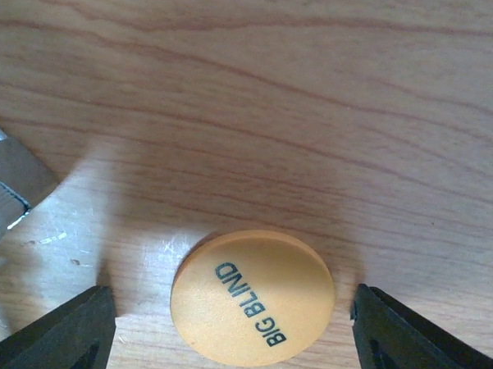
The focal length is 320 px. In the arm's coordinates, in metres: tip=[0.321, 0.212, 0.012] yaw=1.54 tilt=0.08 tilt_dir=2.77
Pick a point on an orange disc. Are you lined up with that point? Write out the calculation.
Orange disc: pixel (253, 295)
Going straight down, the gripper lands at: (234, 302)
Gap right in the image ≈ 0.006 m
Gap up in the image ≈ 0.004 m
Image right, in the arm's axes = (cos(yaw), sin(yaw)) = (cos(1.54), sin(1.54)) = (0.031, 1.000)
Image up, in the arm's axes = (-sin(yaw), cos(yaw)) = (-1.000, 0.031)
Move = gap right · image right + gap up · image up = 0.006 · (0.031, 1.000) + 0.004 · (-1.000, 0.031) = (-0.004, 0.006) m
Goal = tip + move = (0.321, 0.212) + (-0.004, 0.006) = (0.317, 0.218) m
Distance to move = √((-0.004)² + 0.006²) = 0.007 m
Lined up (within 0.02 m)? 0.007 < 0.02, so yes
